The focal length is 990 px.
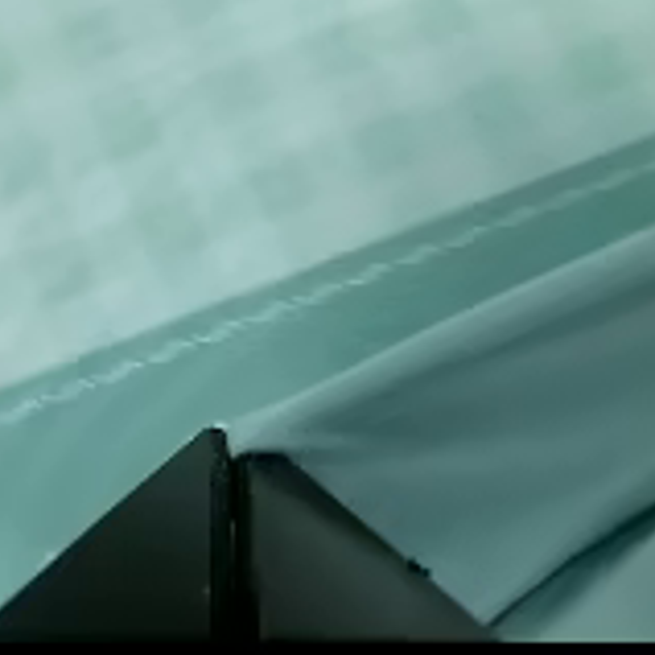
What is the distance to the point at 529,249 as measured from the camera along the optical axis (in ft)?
2.13

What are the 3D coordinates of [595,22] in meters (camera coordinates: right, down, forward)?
(0.183, -0.210, 0.694)

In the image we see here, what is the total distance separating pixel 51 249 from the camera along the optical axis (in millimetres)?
640

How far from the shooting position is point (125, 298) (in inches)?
24.91

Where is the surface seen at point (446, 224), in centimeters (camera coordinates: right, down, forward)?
(7.7, -6.7, 65.2)

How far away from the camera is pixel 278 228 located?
0.65 m

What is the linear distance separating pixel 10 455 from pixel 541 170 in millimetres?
389

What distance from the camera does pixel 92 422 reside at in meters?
0.61

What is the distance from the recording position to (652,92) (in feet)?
2.23

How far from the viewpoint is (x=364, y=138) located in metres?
0.67

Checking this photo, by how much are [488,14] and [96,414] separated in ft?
1.25

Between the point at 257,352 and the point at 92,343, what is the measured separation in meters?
0.11

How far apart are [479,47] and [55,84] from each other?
0.961 feet

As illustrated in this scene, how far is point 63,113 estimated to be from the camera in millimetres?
664

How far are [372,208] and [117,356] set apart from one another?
192 millimetres

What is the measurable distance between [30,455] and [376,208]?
0.27 metres

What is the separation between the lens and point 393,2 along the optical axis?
2.276ft

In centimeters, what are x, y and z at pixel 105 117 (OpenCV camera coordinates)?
(-15.2, -14.4, 66.4)
